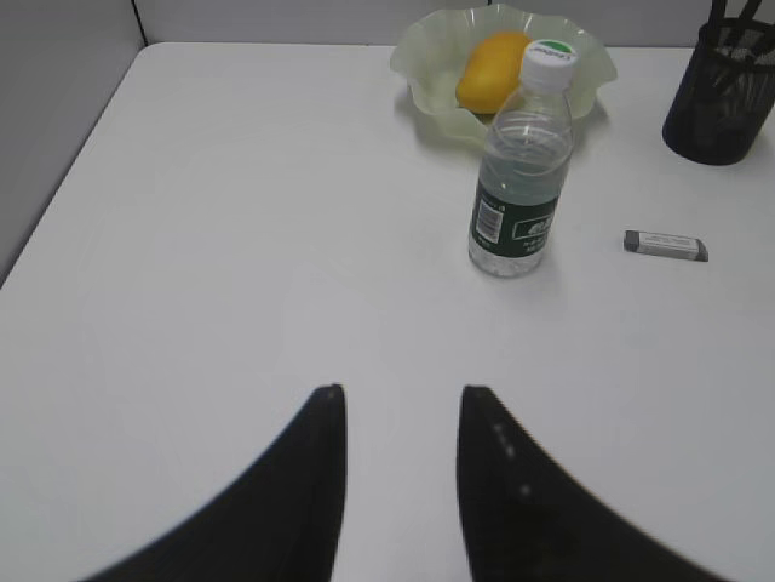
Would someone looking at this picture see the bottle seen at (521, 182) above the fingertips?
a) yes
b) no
a
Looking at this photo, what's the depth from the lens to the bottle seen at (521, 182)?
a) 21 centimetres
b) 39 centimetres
b
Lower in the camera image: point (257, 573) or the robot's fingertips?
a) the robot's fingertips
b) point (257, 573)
b
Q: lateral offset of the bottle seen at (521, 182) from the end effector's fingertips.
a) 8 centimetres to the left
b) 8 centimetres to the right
b
